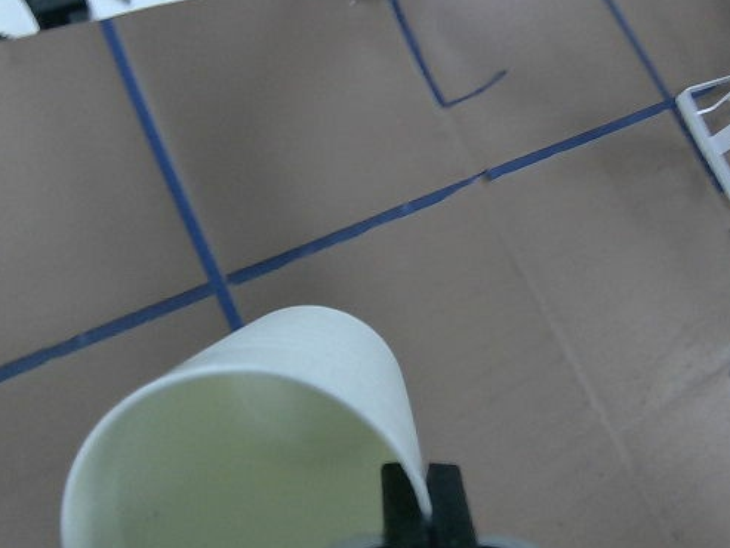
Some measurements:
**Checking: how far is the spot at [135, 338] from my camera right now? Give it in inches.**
19.0 inches

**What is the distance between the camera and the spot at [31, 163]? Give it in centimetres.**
50.1 centimetres

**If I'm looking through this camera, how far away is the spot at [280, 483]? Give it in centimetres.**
20.7 centimetres

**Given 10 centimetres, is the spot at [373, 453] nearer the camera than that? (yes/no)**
no

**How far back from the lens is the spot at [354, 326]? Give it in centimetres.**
20.6 centimetres

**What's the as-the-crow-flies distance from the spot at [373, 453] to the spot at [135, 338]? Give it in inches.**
12.9 inches

